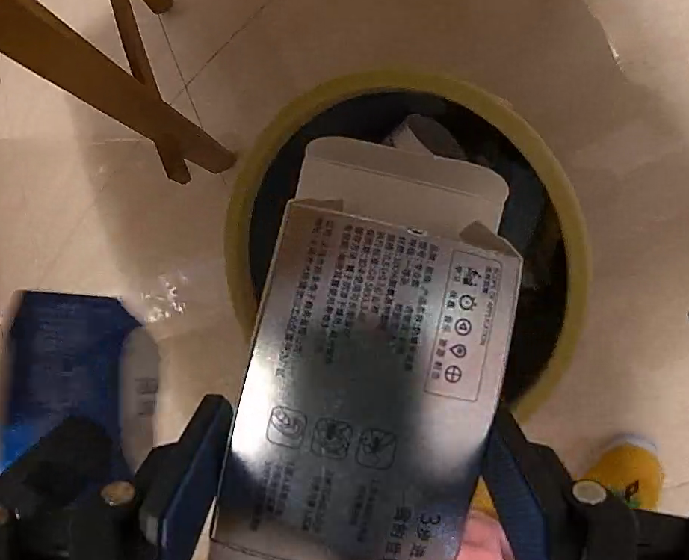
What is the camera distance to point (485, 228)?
120mm

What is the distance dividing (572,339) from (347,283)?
15.7 centimetres

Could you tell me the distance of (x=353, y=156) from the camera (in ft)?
0.401

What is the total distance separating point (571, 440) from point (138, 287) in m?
0.768

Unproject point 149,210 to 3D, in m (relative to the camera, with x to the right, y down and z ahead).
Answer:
(-0.342, -0.122, 0.743)

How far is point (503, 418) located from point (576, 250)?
0.130 metres

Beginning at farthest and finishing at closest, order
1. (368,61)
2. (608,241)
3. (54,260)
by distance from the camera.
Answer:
(54,260), (368,61), (608,241)

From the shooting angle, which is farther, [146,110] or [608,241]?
[608,241]

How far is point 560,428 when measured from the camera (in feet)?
1.538

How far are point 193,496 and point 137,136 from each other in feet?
2.545

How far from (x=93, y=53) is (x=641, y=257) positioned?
0.497 metres

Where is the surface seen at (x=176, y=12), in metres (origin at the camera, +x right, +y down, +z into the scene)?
(-0.268, -0.425, 0.602)

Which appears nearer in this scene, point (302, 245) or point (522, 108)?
point (302, 245)

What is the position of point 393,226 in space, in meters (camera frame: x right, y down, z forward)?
(0.012, -0.013, 0.108)

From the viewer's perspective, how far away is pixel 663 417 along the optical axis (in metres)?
0.398

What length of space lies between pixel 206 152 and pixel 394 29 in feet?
0.839

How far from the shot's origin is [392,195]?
12.5 centimetres

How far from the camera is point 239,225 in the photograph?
0.971 ft

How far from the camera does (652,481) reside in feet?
1.232

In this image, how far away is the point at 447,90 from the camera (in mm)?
223

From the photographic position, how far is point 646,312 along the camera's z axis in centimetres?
39.1

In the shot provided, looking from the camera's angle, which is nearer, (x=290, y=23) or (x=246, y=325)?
(x=246, y=325)

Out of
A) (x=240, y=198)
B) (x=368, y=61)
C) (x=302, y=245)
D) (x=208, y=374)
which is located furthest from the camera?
(x=208, y=374)
